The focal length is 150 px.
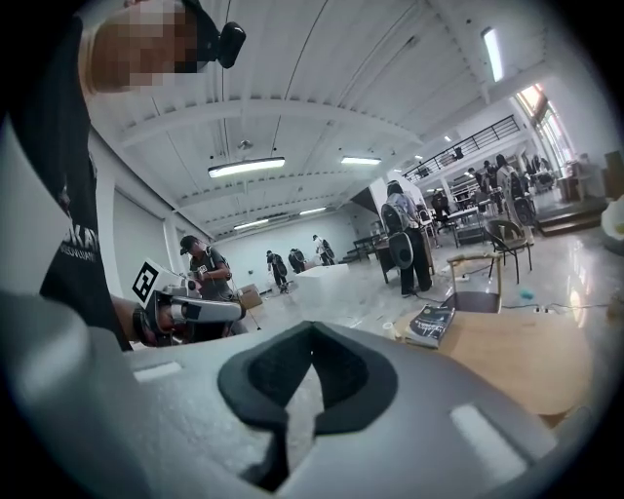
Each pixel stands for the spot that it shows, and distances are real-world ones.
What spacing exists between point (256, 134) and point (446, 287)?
136.97 inches

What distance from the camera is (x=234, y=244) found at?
14.784ft

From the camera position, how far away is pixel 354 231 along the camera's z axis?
5092mm

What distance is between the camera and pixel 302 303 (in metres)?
3.188

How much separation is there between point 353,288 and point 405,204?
196.8cm

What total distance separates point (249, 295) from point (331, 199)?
162.91 inches

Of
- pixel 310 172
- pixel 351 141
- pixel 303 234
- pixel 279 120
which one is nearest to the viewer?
pixel 279 120

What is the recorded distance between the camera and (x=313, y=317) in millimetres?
2358

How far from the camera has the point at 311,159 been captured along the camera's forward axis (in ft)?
9.545

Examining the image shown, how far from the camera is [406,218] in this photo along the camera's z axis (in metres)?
1.654

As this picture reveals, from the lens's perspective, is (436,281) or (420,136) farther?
(420,136)

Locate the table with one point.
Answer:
[523,362]

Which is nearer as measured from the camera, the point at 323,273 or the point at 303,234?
the point at 323,273

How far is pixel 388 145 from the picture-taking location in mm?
3000

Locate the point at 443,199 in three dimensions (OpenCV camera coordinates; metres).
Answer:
(3.838, -1.449, 3.384)

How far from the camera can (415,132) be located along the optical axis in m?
2.514

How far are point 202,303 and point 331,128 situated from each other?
9.645 ft

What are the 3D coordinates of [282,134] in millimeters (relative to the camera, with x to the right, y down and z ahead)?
(-486, -1804, 1950)
